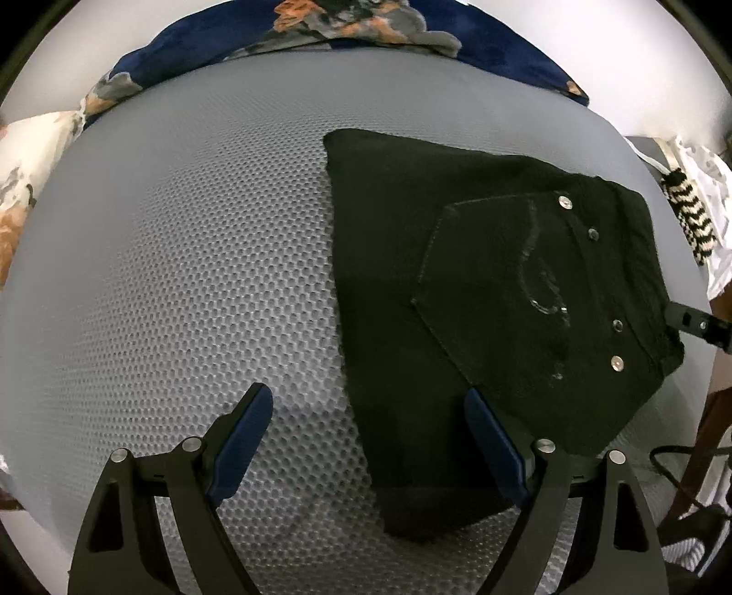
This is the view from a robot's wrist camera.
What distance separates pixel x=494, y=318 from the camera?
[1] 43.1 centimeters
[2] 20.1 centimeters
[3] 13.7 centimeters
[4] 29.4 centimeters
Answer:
3
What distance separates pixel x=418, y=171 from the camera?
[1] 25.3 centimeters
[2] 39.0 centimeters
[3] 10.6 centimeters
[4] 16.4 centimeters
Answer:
4
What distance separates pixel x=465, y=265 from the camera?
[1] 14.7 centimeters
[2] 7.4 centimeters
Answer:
1
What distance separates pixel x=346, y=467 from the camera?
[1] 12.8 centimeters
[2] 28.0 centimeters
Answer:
1
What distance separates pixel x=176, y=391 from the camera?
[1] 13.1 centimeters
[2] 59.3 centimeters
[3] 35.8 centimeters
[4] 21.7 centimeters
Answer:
1
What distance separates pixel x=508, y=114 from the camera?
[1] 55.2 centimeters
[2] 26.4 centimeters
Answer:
2
